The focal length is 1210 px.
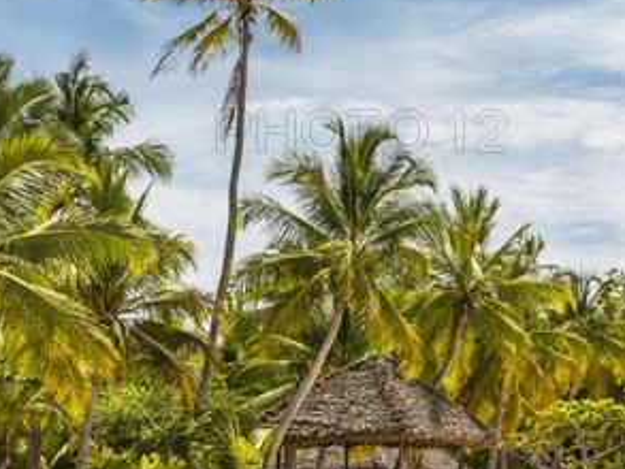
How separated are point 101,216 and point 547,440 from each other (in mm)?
23643

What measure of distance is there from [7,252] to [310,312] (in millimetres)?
9961

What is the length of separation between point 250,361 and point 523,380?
27.1 ft

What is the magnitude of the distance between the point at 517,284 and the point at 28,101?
1593cm

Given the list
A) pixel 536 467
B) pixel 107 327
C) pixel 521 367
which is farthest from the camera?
pixel 536 467

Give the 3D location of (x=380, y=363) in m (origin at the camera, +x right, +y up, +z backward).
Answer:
(1.66, -3.13, -29.52)

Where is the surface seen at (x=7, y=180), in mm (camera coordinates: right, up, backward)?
(-4518, 818, -18525)

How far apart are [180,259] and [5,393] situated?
8688 mm

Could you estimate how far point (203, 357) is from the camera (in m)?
27.9

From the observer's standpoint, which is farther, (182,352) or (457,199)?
(457,199)

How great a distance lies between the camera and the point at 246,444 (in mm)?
33768

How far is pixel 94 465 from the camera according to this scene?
4176 cm

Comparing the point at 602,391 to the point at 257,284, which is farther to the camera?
the point at 602,391

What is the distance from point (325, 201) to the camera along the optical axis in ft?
89.7

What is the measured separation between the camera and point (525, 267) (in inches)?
1385

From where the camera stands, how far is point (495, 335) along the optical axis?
32155mm

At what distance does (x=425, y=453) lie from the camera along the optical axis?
38.8 metres

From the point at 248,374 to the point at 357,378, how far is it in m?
8.60

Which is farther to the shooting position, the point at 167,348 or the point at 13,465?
the point at 13,465

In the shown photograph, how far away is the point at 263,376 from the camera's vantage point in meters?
37.3

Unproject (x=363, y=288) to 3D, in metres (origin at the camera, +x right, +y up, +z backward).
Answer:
(1.13, -1.19, -26.67)

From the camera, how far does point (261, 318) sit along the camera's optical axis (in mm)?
28005

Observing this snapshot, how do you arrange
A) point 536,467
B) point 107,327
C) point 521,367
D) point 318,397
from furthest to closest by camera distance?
point 536,467, point 521,367, point 318,397, point 107,327
